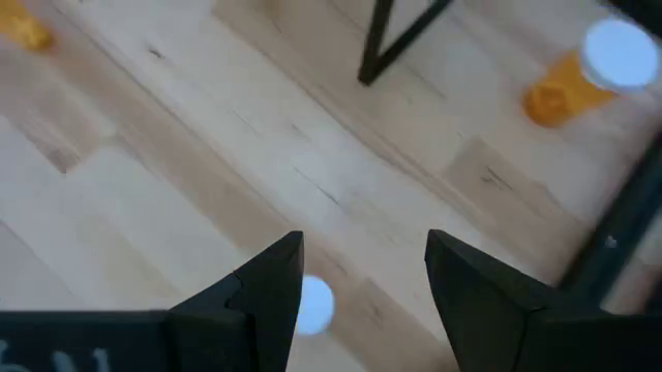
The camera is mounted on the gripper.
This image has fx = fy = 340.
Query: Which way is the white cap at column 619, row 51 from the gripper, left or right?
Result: right
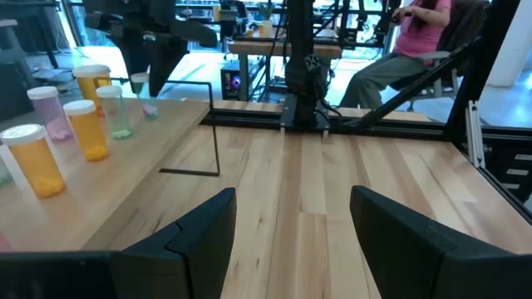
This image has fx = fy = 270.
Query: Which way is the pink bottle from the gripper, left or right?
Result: left
